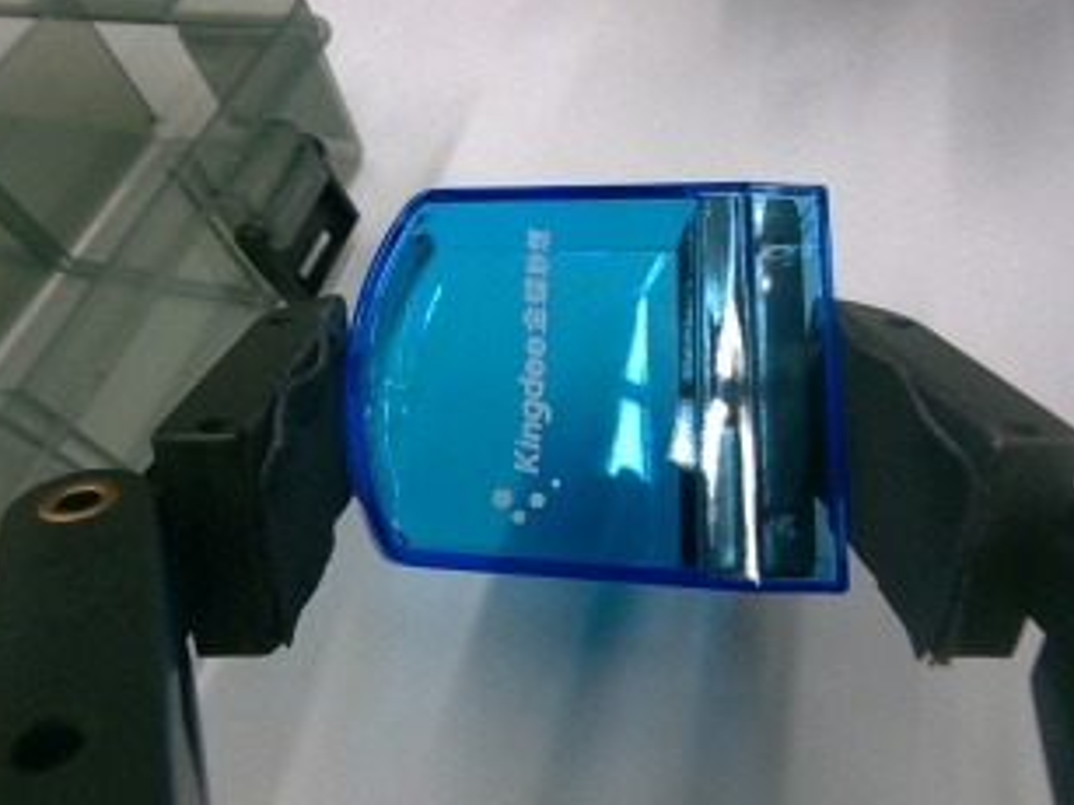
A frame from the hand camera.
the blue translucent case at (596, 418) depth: 3.6 in
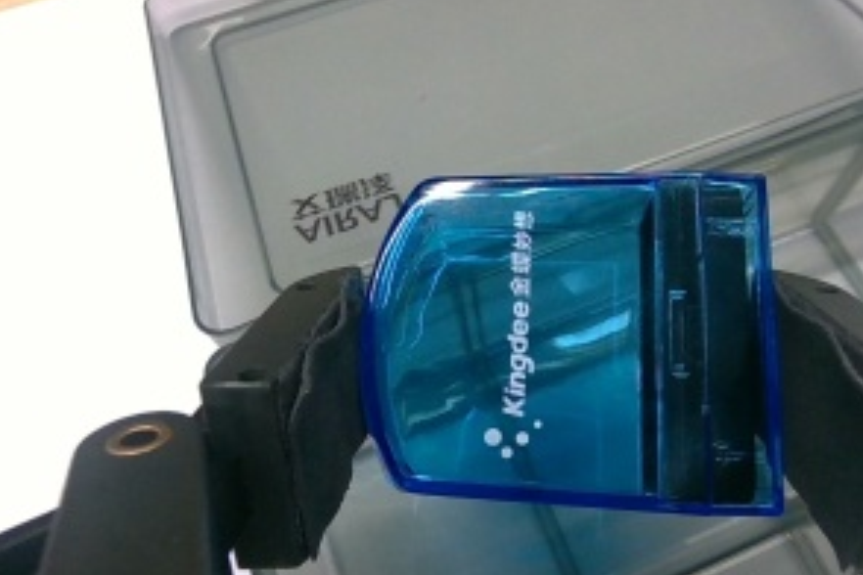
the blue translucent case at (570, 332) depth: 3.8 in
